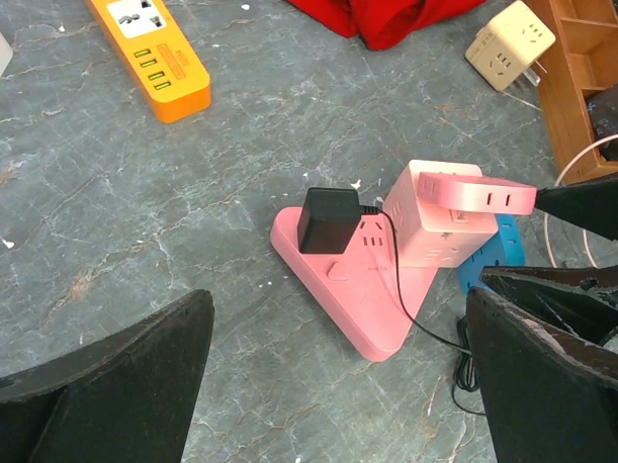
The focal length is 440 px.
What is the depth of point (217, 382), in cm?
31.6
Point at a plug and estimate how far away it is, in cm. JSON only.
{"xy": [329, 219], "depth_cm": 28.4}
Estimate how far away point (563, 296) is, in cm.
24.8
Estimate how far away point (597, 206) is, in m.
0.302
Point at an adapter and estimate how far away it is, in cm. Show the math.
Location: (145, 34)
Edge pixels: (126, 66), (181, 31)
Span in the image = sqrt((181 - 126)^2 + (66 - 31)^2) = 65 px
Actual span ≈ 5.3 cm
Depth = focal length * actual span / span in the image = 440 * 5.3 / 65 = 35.9 cm
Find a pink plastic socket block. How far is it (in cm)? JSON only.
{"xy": [350, 278], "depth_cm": 32.3}
